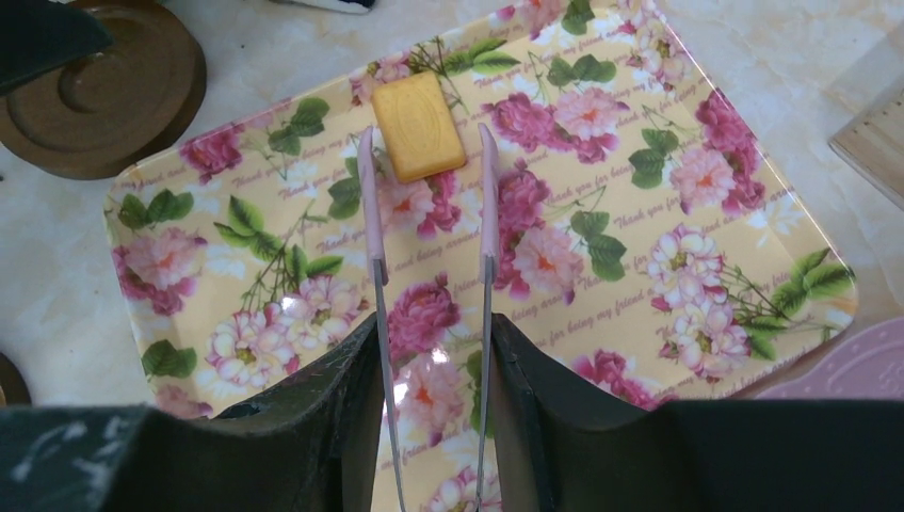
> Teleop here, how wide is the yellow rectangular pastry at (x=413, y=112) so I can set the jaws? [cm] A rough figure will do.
Close to 4 cm.
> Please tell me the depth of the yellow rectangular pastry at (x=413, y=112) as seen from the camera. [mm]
That's 230 mm.
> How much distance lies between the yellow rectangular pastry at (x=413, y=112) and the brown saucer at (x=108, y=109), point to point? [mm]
~162 mm
